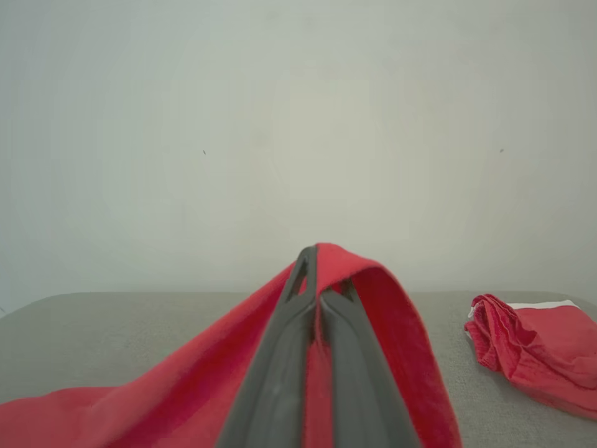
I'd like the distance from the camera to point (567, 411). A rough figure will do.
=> 9 inches.
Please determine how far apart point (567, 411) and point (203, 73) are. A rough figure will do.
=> 29 inches.
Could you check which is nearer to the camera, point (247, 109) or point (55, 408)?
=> Point (55, 408).
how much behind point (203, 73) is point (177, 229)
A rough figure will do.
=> 4 inches.
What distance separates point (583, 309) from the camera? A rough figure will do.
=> 15 inches.
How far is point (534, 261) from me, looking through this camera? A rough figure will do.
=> 21 inches.
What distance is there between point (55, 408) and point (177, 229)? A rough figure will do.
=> 18 inches.
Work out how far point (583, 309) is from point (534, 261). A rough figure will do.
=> 6 inches.
